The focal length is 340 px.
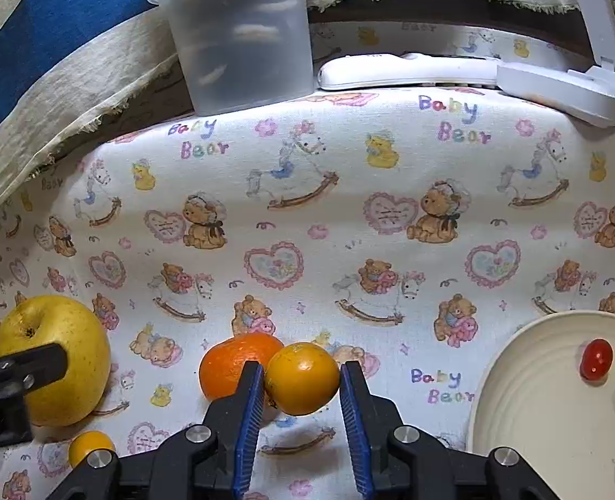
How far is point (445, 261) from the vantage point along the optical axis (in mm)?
182

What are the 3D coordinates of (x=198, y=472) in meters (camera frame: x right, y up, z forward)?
(-0.025, -0.050, 0.060)

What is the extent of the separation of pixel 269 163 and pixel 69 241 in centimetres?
17.5

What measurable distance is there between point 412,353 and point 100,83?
253 mm

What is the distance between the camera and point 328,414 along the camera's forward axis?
0.164 meters

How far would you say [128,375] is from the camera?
200 millimetres

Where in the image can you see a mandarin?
[236,366]

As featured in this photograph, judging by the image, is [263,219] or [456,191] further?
[263,219]

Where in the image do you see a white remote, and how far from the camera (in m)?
[405, 69], 0.178 m

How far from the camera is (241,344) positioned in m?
0.163

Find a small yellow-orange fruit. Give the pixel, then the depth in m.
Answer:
(302, 378), 0.108 m

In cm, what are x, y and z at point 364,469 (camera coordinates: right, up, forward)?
(1.3, -5.0, 6.4)

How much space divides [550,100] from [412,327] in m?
0.163

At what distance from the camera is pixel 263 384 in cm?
10.9

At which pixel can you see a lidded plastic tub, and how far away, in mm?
(242, 25), 147 mm

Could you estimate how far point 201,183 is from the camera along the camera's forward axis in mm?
175

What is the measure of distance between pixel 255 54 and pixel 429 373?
205 mm

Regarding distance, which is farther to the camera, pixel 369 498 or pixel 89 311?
pixel 89 311

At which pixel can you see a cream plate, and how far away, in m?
[520, 407], 0.138 m

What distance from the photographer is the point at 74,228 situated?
203mm

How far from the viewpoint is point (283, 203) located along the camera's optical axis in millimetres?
177

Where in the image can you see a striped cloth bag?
(2, 53)
